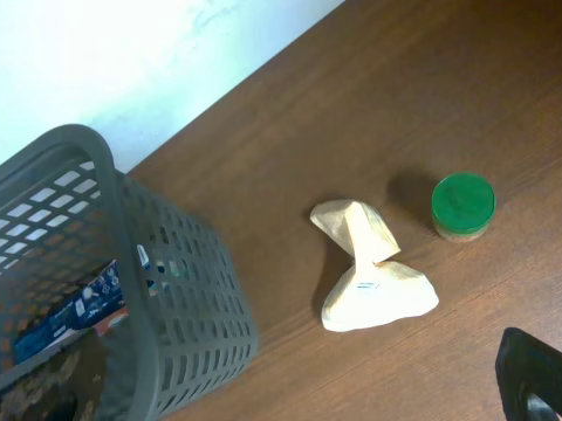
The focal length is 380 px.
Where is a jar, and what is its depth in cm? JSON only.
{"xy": [463, 201], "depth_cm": 41.3}
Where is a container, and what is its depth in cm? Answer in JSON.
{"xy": [186, 316], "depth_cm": 35.8}
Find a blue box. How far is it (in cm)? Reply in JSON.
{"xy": [67, 318], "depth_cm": 53.6}
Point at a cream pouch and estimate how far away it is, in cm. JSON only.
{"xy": [372, 287], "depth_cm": 44.4}
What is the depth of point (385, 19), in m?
0.60
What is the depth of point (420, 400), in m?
0.45
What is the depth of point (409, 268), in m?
0.47
